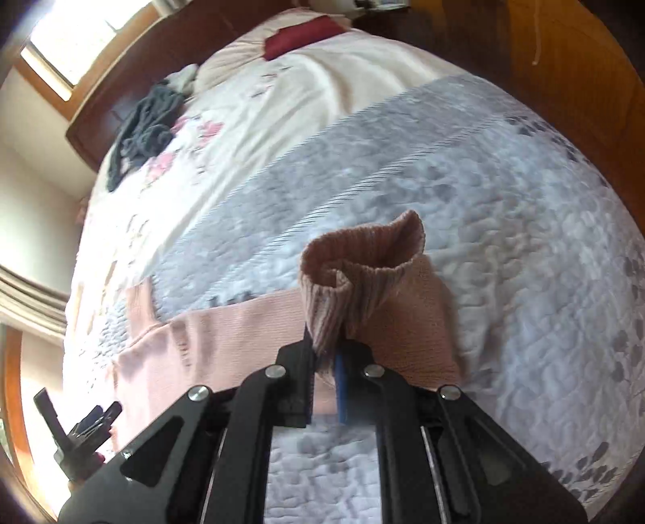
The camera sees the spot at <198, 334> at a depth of 10.8 inches.
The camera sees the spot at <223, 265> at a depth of 12.8 inches.
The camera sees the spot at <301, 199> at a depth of 11.7 inches.
